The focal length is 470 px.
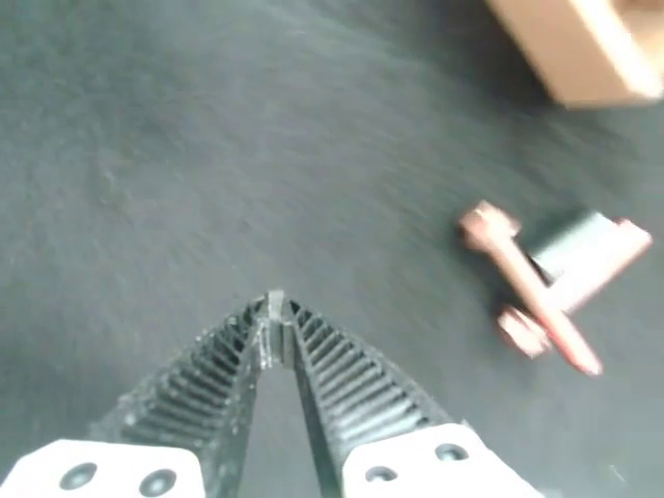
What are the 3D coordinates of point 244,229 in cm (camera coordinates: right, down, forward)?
(-2.9, -0.4, 17.7)

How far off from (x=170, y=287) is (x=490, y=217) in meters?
0.124

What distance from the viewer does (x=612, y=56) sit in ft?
0.449

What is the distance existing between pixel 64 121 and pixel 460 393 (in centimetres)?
18.9

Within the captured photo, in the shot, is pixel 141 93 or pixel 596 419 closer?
pixel 141 93

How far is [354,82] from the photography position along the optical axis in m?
0.170

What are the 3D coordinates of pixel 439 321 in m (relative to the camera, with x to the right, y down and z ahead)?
(0.050, 0.034, 0.198)

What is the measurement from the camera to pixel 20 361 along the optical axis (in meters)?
0.179

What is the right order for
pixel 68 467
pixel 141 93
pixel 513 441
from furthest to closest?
pixel 513 441 → pixel 141 93 → pixel 68 467

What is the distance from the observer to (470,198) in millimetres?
188

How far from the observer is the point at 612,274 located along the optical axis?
0.205m

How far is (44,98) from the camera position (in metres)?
0.158

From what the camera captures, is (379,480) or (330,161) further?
(330,161)

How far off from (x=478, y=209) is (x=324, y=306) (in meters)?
0.072

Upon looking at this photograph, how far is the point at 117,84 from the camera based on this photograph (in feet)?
0.526

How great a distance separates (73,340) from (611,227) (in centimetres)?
21.2

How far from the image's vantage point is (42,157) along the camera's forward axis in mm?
163

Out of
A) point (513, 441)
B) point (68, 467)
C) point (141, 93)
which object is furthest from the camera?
point (513, 441)

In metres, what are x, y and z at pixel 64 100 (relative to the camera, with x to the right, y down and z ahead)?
(-0.086, -0.048, 0.159)

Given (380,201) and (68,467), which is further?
(380,201)

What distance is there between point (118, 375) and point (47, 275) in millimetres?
46

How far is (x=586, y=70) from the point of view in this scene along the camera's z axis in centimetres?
15.2

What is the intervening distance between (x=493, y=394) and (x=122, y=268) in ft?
0.541
